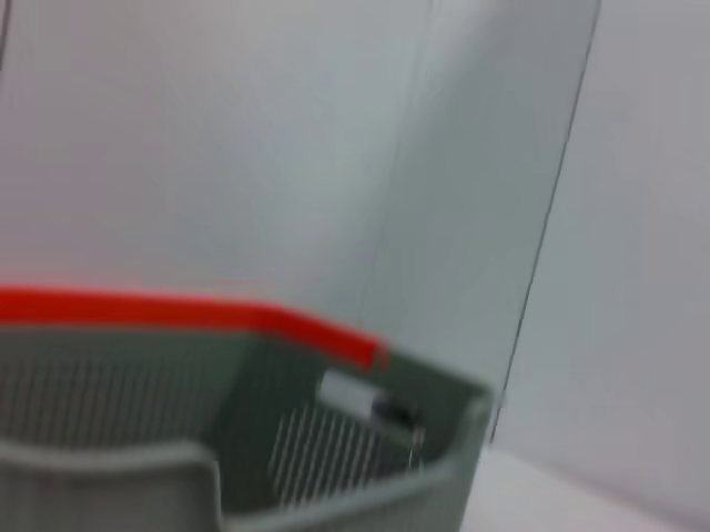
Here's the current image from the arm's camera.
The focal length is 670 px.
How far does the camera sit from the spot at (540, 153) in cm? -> 96.1
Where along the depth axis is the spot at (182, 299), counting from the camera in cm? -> 54.6
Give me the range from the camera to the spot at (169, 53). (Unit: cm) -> 50.0
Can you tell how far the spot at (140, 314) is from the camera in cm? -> 51.7
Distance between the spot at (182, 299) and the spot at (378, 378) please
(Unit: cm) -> 17.2
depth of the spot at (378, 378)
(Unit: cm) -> 55.2
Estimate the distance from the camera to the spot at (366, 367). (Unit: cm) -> 56.1
